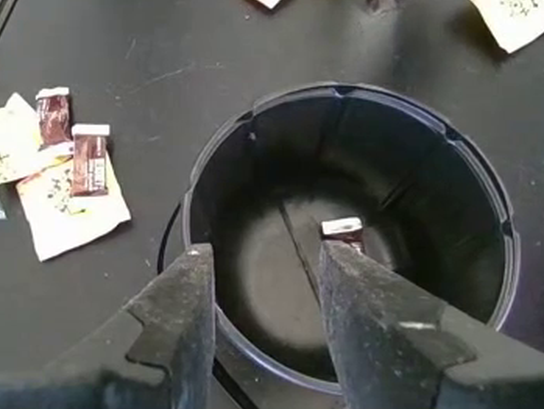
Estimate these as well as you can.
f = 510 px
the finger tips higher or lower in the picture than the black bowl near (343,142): Lower.
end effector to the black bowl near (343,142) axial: 25 cm.
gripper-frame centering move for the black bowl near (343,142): 8 cm right, 4 cm down.
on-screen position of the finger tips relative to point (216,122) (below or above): Below.
